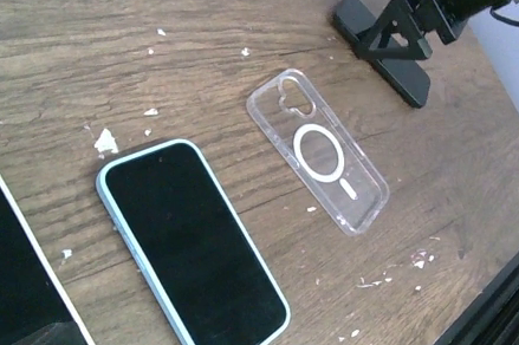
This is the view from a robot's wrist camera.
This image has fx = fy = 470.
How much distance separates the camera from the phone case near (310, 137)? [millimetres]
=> 418 mm from the camera.
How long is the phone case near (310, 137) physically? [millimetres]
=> Estimated 155 mm.
